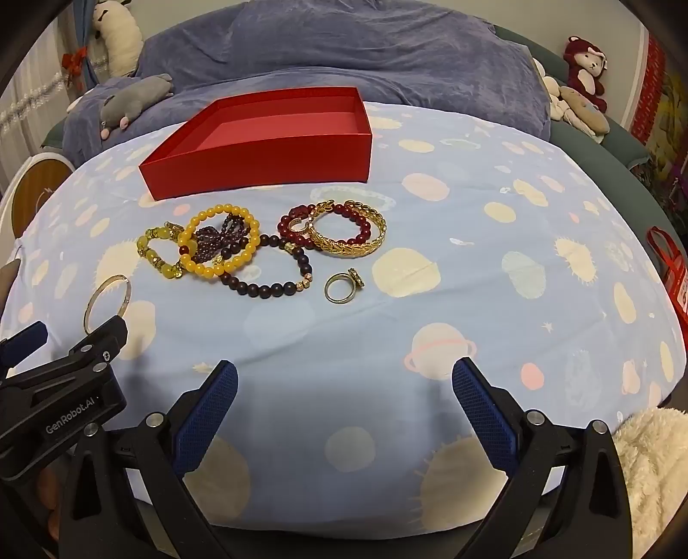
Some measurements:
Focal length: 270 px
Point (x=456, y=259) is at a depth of 0.185 m.
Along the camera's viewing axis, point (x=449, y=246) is 0.193 m out.
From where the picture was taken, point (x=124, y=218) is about 0.220 m away.
